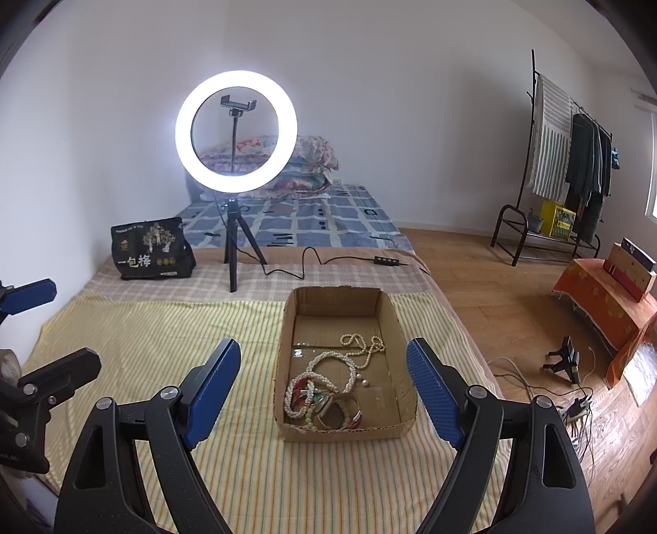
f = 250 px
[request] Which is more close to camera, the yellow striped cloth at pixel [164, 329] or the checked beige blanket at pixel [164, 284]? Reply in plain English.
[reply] Should be the yellow striped cloth.
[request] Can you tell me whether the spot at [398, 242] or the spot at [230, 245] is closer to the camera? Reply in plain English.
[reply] Going with the spot at [230, 245].
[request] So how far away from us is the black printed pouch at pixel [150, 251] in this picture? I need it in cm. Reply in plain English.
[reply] It's roughly 52.5 cm from the lens.
